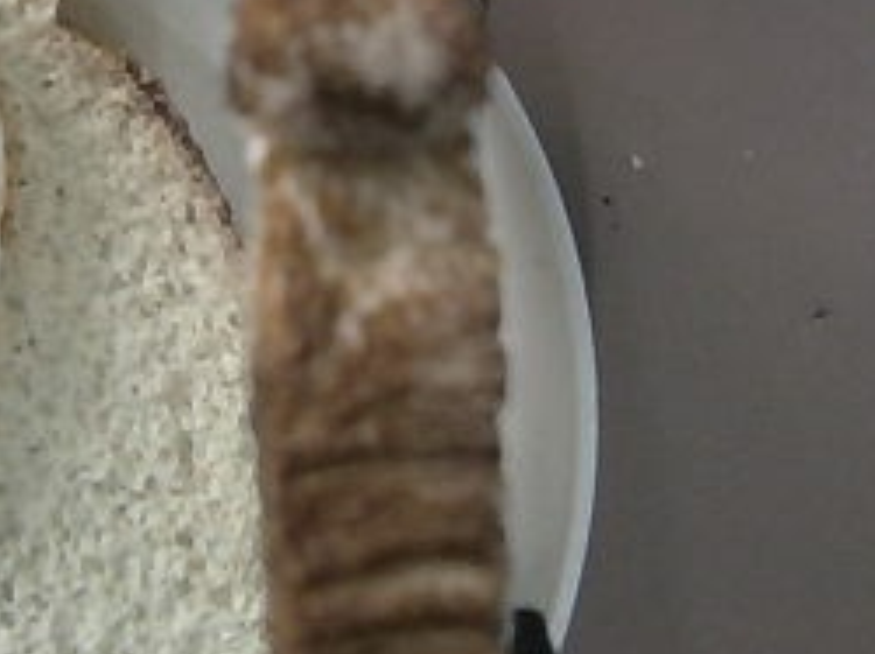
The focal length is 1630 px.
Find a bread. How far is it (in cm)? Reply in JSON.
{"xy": [358, 50], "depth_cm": 10.2}
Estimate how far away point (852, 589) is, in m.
0.266
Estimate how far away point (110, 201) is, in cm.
20.8
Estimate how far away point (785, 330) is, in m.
0.255
